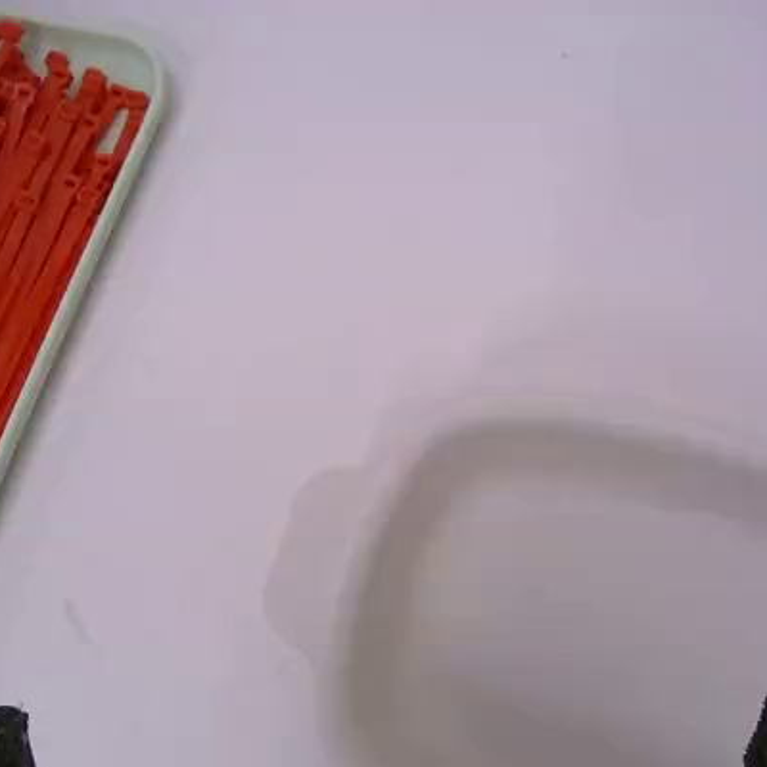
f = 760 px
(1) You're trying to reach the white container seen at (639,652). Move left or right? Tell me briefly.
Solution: Right!
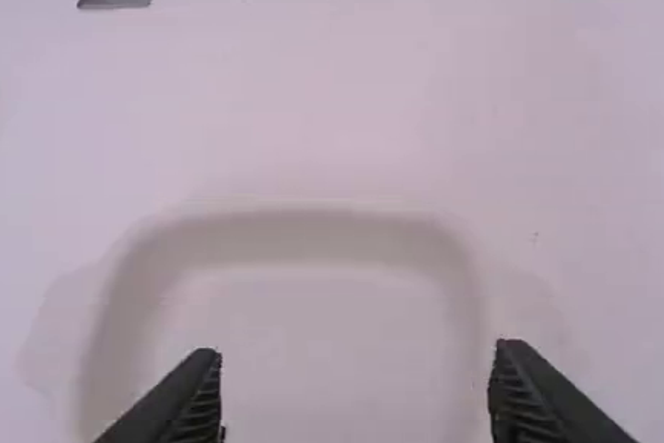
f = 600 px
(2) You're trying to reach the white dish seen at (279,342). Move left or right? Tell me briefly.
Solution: Left!
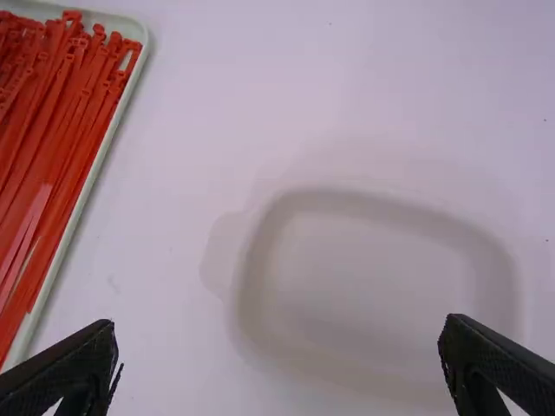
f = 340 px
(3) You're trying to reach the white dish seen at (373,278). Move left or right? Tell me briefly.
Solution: Right!
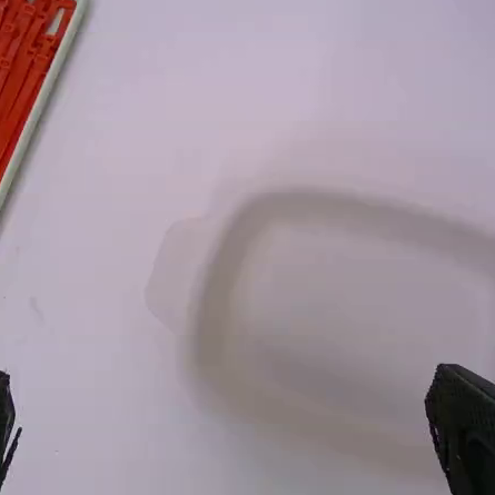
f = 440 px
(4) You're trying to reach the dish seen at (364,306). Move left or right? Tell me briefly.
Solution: Right!
